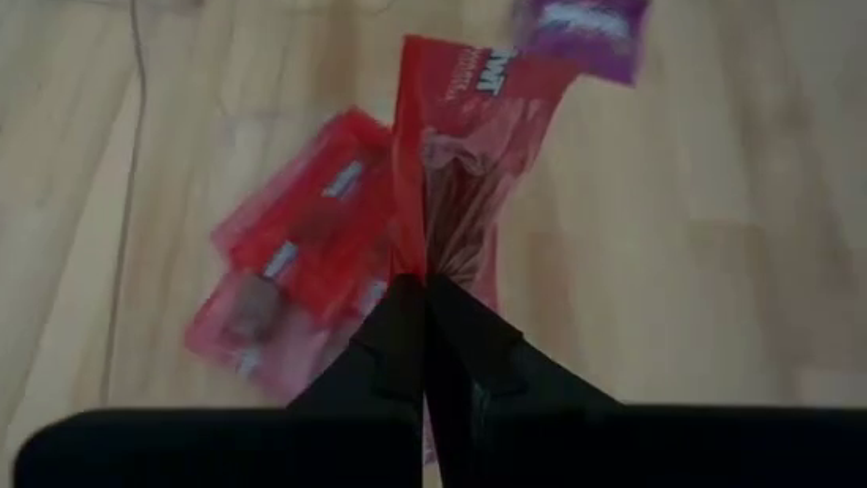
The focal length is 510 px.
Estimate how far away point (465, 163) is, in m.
0.110
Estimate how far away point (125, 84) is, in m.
0.317
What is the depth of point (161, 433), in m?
0.035
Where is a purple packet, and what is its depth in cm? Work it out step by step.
Location: (585, 21)
Opposite edges: (530, 13), (640, 41)
Size in the image = sqrt((640 - 530)^2 + (41 - 13)^2) = 114 px
Physical size ≈ 7.8 cm
Depth = focal length * physical size / size in the image = 510 * 7.8 / 114 = 34.9 cm
